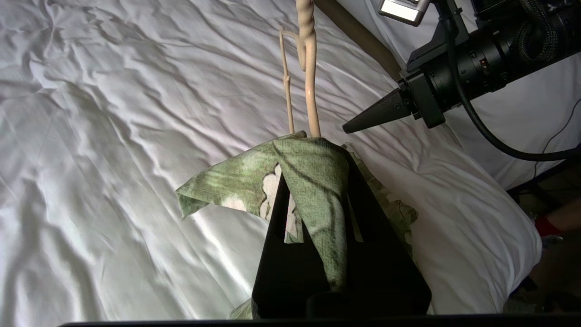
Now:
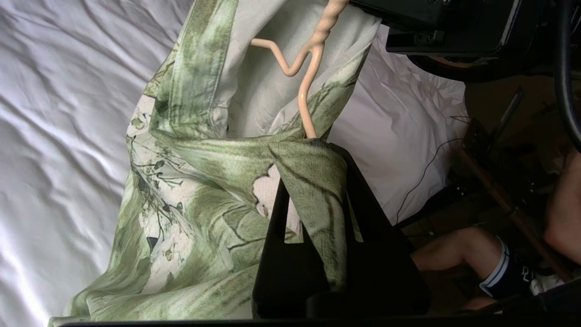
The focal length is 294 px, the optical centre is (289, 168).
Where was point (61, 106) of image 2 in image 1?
[210, 111]
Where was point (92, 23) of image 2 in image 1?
[212, 32]
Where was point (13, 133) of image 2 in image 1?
[185, 140]
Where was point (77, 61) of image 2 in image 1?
[211, 69]
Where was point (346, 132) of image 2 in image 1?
hidden
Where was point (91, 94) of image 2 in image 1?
[228, 95]
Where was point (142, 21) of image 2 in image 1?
[249, 18]
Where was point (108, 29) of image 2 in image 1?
[225, 34]
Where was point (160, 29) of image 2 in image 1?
[263, 20]
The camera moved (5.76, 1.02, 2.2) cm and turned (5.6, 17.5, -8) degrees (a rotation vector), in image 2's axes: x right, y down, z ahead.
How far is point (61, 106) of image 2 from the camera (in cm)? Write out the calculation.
In image 1: (210, 111)
Lens distortion: small
Corrected for the turn = (210, 111) rotated by (-5.6, -17.5, 8) degrees = (113, 116)
Disparity in x = 113 - 61 = 52 px
Pixels from centre = 113 - 289 = -176 px
Depth = (focal length × move right - pixels from centre × move ahead) / disparity = (294 × 5.76 - (-176) × 2.2) / 52 = (1693.44 - (-387.2)) / 52 = 2080.64 / 52 = 40.0 cm
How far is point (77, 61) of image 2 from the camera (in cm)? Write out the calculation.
In image 1: (211, 69)
Lens distortion: small
Corrected for the turn = (211, 69) rotated by (-5.6, -17.5, 8) degrees = (123, 72)
Disparity in x = 123 - 77 = 46 px
Pixels from centre = 123 - 289 = -166 px
Depth = (focal length × move right - pixels from centre × move ahead) / disparity = (294 × 5.76 - (-166) × 2.2) / 46 = (1693.44 - (-365.2)) / 46 = 2058.64 / 46 = 44.8 cm
